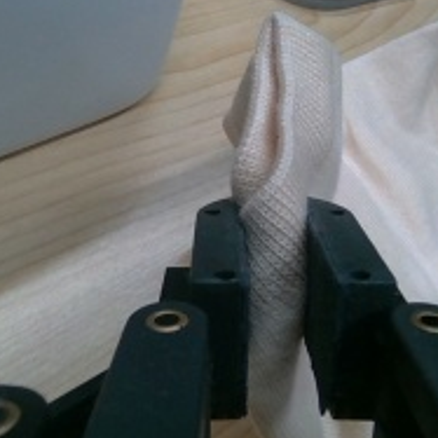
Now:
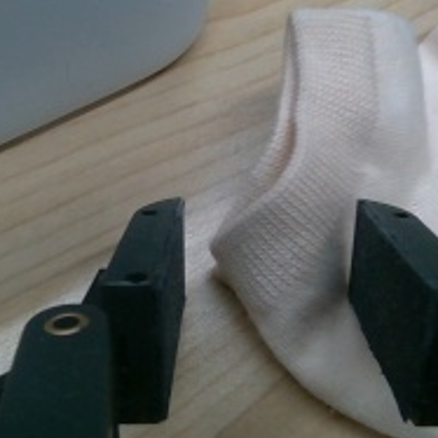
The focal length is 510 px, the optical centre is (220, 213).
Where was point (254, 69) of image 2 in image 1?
[196, 113]
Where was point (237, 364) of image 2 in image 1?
hidden
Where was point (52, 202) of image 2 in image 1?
[44, 202]
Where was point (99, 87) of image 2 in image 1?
[82, 118]
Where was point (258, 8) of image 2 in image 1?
[199, 66]
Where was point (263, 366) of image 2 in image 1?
hidden
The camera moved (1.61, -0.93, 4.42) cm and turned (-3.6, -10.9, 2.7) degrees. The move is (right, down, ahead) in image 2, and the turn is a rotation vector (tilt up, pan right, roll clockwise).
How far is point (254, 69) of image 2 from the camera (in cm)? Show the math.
Match in image 1: (196, 113)
Lens distortion: small
With the camera's turn undone = (196, 113) rotated by (3.6, 10.9, -2.7) degrees = (288, 77)
Parallax in x = 288 − 254 = 34 px
Pixels from centre = 288 − 220 = 68 px
Depth = (focal length × move right − pixels from centre × move ahead) / parallax = (510 × 1.61 − 68 × 4.42) / 34 = (821.1 − 300.56) / 34 = 520.54 / 34 = 15.3 cm
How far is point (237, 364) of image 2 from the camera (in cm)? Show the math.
Match in image 1: hidden, so can't triangulate
Estimated depth ≈ 10.6 cm
